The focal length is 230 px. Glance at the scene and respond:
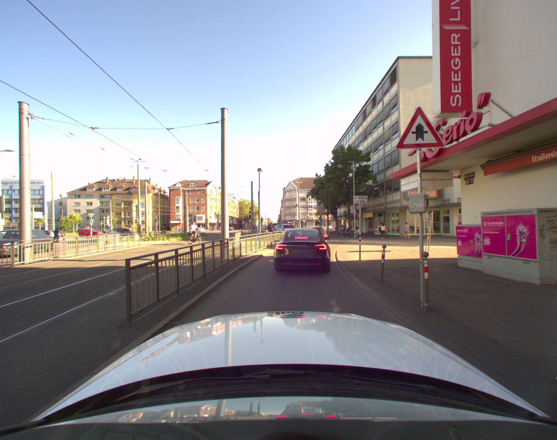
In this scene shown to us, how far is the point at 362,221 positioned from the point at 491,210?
3263 cm

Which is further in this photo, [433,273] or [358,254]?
[358,254]

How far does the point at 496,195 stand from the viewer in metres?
6.58

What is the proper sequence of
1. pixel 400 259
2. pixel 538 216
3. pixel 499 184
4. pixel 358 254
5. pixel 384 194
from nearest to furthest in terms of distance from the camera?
pixel 538 216 → pixel 499 184 → pixel 400 259 → pixel 358 254 → pixel 384 194

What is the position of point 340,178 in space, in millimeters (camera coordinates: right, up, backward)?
(7453, 4907, -27283)

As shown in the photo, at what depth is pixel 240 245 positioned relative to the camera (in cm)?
974

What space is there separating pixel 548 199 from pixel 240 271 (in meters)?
8.22

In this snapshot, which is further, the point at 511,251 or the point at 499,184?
the point at 499,184

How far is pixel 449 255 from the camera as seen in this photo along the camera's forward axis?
1034cm

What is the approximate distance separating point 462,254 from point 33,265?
51.0 feet

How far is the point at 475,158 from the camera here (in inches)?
264

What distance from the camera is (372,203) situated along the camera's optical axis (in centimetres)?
3325

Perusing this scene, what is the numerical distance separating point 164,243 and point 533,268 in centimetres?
2155

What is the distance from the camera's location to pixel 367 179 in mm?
28083

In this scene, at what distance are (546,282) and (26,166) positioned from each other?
17261mm

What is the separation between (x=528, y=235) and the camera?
524 cm

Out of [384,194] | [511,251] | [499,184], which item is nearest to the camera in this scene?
[511,251]

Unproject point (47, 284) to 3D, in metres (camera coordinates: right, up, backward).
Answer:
(-5.77, -1.60, -5.83)

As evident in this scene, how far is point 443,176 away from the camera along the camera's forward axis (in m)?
8.03

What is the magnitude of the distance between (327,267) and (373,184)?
1133 inches

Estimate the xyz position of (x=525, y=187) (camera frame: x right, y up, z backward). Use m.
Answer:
(6.36, 0.82, -5.79)

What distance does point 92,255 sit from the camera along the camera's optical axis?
1181cm

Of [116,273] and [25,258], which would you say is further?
[25,258]
